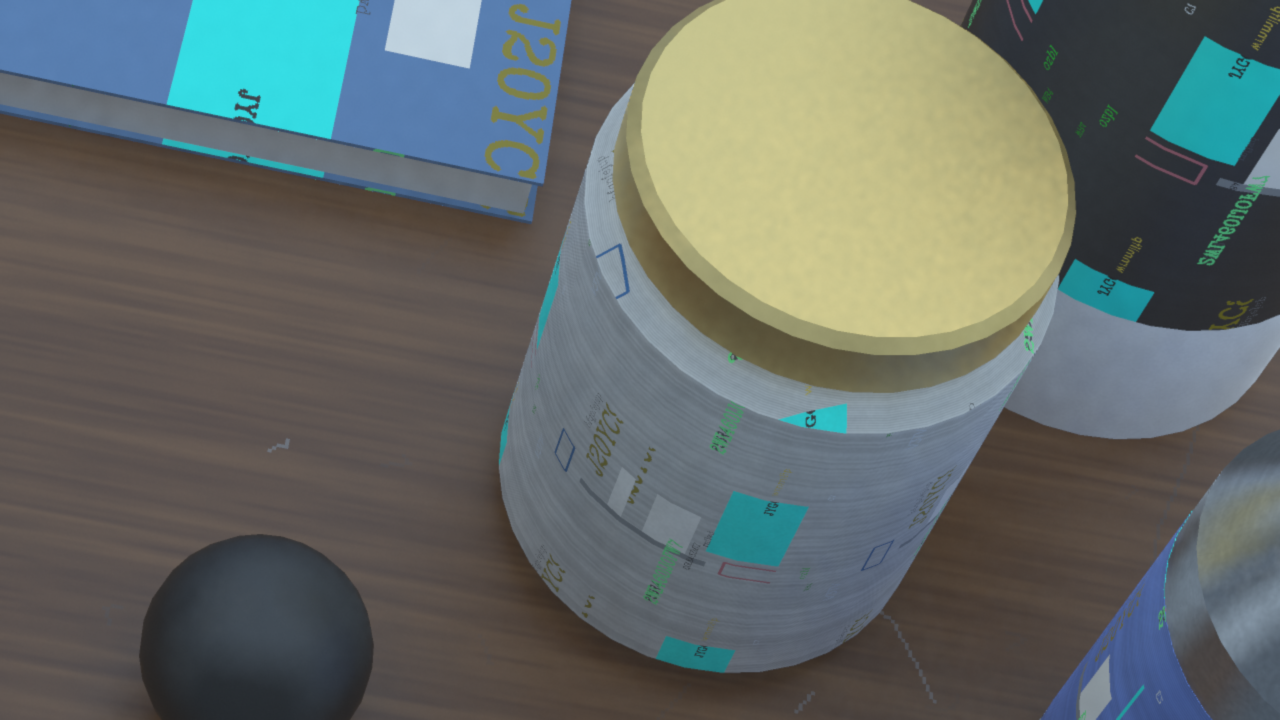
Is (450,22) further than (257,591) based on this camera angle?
Yes

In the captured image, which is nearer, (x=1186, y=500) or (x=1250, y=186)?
(x=1250, y=186)

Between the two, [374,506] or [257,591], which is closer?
[257,591]

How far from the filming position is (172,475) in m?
0.526

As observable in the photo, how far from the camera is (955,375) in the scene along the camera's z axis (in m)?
0.452

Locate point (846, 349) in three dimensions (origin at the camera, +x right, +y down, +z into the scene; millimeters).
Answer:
(32, -2, 438)

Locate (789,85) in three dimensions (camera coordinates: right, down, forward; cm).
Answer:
(2.4, -4.5, 46.3)

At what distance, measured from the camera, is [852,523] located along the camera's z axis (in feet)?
1.571

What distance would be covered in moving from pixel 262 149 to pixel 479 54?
49mm

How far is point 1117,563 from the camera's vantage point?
55.9 centimetres

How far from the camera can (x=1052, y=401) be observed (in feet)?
1.862

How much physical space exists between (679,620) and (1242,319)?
127mm

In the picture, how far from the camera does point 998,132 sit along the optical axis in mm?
467

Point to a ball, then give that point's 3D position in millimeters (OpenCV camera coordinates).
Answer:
[256, 635], at (-63, 45, 468)

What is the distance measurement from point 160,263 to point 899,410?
0.551ft

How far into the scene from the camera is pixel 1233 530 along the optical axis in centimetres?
44.0

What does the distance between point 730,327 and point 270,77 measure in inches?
6.20

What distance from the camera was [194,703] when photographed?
0.471 m
